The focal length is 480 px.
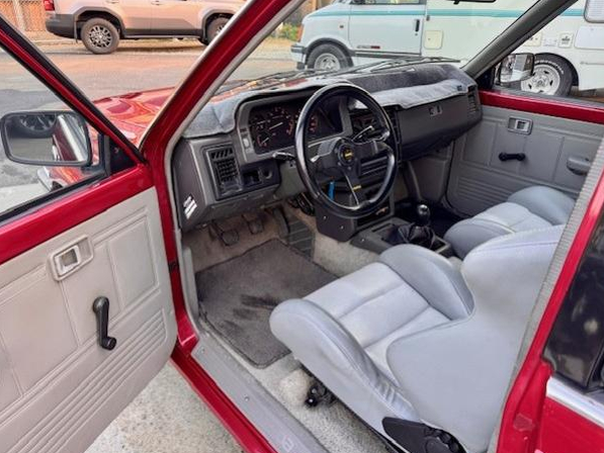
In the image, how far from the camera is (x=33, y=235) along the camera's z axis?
40.2 inches

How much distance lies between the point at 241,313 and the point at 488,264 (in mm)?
1558

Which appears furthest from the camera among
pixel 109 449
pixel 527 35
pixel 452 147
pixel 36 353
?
pixel 452 147

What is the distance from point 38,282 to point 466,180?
2.53 meters

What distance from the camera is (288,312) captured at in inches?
57.4

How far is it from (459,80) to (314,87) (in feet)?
3.56

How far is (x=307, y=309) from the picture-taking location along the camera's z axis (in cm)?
143

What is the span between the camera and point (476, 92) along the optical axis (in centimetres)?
279

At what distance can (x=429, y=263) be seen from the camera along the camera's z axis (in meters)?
1.65

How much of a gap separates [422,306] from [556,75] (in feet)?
11.4

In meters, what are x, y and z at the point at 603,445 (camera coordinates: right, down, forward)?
(0.41, 0.30, 0.64)

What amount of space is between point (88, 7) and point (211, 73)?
9.13 m

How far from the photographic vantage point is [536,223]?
2.20 metres

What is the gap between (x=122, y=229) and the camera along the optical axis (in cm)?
132

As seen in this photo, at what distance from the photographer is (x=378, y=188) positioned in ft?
7.10

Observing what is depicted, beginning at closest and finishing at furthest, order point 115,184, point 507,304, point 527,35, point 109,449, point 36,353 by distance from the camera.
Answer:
point 507,304, point 36,353, point 115,184, point 109,449, point 527,35

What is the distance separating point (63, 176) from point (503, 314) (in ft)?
3.63

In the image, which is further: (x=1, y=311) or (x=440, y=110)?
(x=440, y=110)

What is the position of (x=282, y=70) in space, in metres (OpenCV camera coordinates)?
(-0.11, -0.92, 2.80)

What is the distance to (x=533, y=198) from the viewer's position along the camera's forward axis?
92.2 inches

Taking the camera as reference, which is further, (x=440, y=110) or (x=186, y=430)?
(x=440, y=110)

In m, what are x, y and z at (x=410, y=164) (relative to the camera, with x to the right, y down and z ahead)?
(0.70, -0.40, 3.10)

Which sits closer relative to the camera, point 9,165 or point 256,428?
point 9,165
